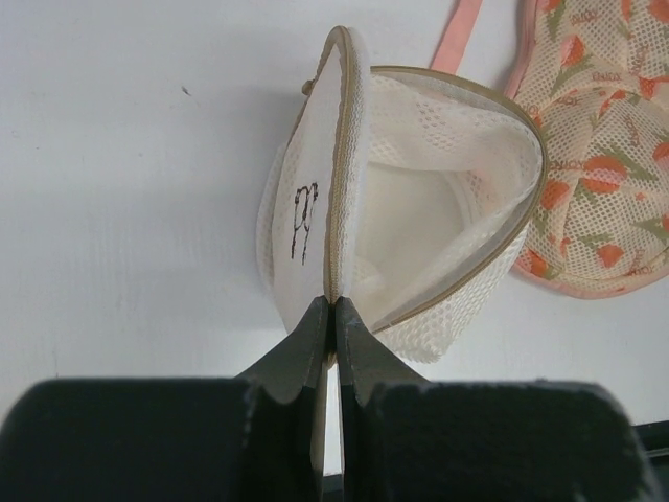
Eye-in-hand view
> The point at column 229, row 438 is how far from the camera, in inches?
1.2in, roughly.
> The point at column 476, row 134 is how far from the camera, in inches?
8.5in, roughly.
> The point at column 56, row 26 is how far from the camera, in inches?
9.9in, roughly.
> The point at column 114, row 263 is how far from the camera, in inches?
10.3in, roughly.
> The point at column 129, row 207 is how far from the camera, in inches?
10.4in, roughly.
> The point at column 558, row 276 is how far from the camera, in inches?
11.9in, roughly.
